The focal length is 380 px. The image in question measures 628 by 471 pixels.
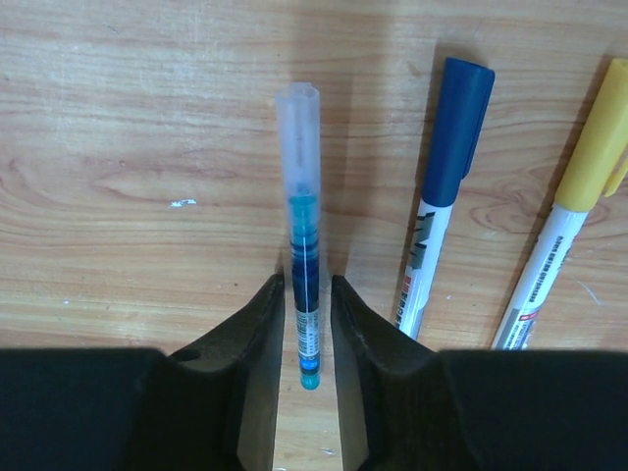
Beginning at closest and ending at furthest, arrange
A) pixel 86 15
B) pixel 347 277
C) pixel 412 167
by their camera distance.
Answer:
pixel 86 15, pixel 412 167, pixel 347 277

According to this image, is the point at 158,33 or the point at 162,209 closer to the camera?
the point at 158,33

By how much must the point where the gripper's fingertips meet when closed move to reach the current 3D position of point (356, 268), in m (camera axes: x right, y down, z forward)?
(0.024, -0.006, -0.003)

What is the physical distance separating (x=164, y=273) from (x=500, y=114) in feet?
0.427

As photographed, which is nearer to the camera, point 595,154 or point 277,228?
point 595,154

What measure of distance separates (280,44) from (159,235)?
79 millimetres

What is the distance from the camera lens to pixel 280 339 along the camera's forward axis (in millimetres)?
126

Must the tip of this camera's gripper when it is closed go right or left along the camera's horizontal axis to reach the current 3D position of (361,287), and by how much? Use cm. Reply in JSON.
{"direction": "right", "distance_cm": 2.6}

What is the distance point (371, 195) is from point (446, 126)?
0.034 metres

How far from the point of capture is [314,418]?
0.218 m

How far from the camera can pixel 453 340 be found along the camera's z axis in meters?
0.171

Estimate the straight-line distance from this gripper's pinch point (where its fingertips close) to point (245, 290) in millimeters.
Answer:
21

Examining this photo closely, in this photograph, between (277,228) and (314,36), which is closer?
(314,36)

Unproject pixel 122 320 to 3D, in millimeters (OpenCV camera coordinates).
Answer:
(-84, 39, 169)

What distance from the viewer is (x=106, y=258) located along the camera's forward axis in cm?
14.7

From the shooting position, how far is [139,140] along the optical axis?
11.6 cm

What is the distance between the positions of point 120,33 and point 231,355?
0.086m

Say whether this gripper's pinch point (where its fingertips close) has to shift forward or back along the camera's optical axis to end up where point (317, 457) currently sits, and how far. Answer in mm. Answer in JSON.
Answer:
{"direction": "forward", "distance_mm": 100}

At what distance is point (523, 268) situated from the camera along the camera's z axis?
0.143 meters

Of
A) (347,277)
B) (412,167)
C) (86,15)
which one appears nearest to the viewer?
(86,15)

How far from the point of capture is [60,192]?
12.9cm

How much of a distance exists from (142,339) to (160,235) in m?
0.066

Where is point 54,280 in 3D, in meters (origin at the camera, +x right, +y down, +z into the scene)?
(-0.105, 0.019, 0.155)

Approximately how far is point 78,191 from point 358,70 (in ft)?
0.327

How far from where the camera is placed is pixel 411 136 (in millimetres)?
113

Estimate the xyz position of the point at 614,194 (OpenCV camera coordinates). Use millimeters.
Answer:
(99, -12, 123)

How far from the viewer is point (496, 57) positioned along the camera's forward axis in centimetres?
9.9
